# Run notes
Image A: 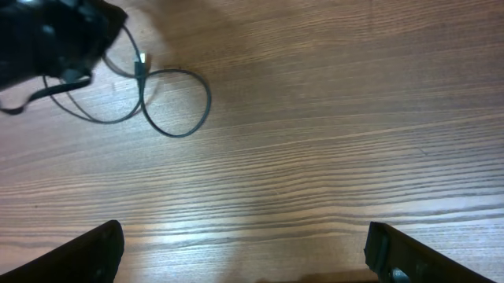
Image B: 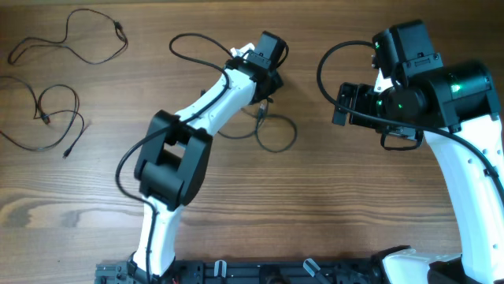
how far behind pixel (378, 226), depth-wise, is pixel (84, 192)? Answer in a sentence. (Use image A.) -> Relative to pixel (378, 226), pixel (84, 192) is further back by 339 millimeters.
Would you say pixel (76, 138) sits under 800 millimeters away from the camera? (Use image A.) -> yes
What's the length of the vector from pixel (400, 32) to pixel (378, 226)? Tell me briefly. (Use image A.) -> Straight-line distance, pixel (400, 32) to pixel (378, 226): 319 millimeters.
